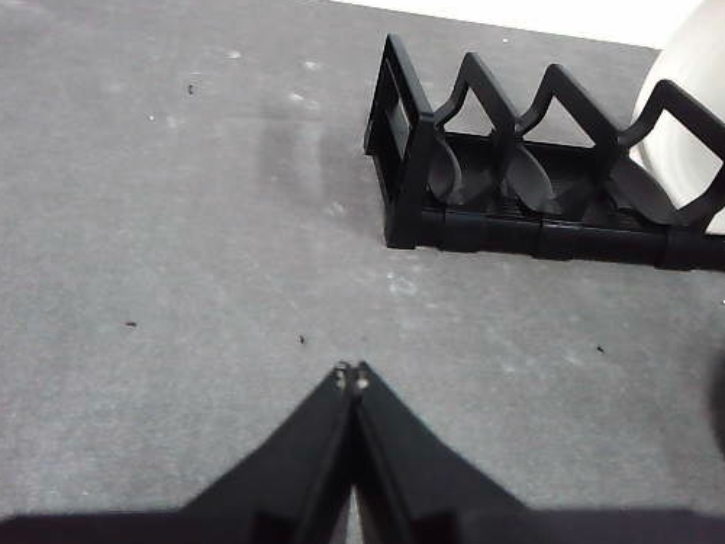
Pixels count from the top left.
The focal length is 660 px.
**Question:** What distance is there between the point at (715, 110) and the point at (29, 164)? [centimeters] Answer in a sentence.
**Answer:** The real-world distance between the point at (715, 110) and the point at (29, 164) is approximately 43.6 cm.

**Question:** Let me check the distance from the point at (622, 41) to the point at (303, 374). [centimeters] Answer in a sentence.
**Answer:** The distance from the point at (622, 41) to the point at (303, 374) is 69.9 cm.

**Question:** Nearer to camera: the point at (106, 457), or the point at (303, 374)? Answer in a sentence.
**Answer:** Looking at the point at (106, 457) and the point at (303, 374), what sits nearer the lens is the point at (106, 457).

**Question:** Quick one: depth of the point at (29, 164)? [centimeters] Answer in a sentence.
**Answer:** The point at (29, 164) has a depth from the camera of 36.7 cm.

